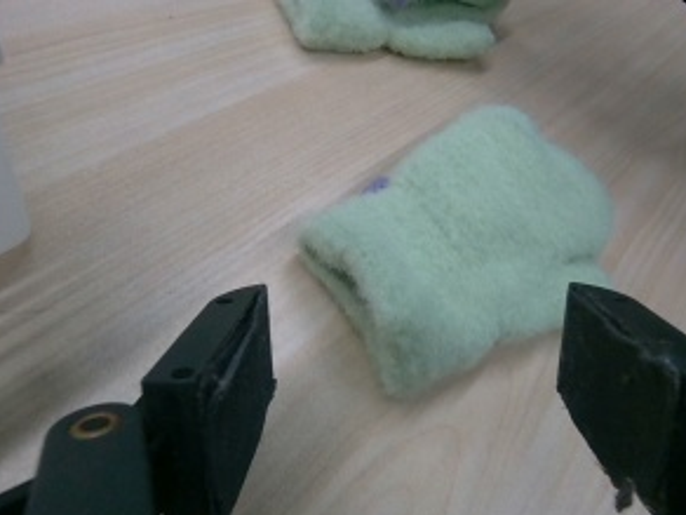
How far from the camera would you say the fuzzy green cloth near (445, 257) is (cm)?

15

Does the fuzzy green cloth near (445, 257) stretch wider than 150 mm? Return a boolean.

false

